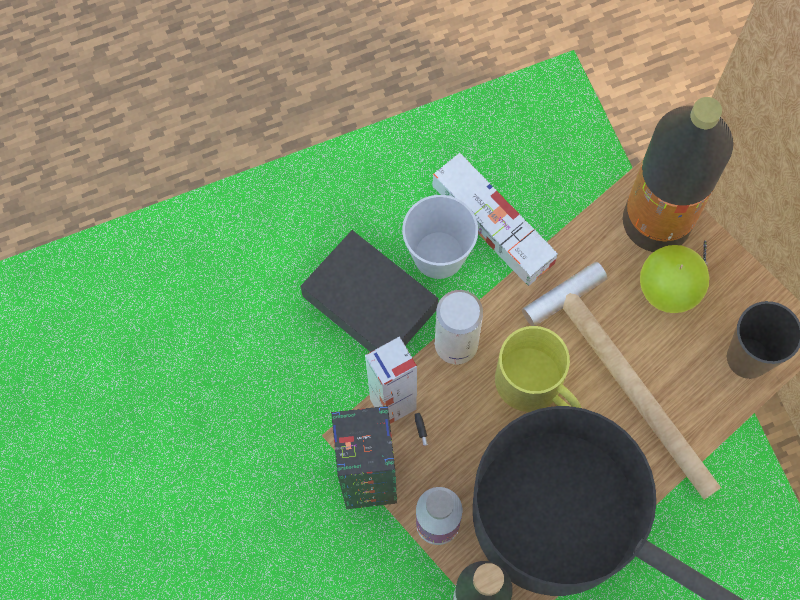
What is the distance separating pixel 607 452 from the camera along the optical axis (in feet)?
5.370

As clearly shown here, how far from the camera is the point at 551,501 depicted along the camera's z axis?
64.02 inches

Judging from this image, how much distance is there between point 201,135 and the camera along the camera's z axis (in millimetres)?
2587

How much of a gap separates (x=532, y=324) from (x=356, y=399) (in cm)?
23.3

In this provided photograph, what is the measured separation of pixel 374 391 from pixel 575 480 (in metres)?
0.266

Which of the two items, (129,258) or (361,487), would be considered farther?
(129,258)

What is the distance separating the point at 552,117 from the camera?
5.872ft

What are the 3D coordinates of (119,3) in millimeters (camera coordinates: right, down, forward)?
(-543, -574, 2677)

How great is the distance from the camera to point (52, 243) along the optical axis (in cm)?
174.0

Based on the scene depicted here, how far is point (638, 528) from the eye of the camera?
5.200ft

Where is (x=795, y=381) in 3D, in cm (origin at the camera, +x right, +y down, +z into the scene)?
(66.3, 13.7, 231.7)

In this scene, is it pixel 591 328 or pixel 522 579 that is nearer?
pixel 522 579

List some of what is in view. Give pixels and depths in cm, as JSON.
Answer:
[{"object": "mug", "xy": [533, 370], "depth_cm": 167.7}, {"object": "box", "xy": [496, 220], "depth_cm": 170.2}]

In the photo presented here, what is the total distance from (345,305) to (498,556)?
361 millimetres

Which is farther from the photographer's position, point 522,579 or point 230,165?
point 230,165

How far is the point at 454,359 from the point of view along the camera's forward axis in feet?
5.443

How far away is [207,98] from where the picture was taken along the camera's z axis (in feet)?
8.566

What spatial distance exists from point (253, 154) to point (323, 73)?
21.1 cm
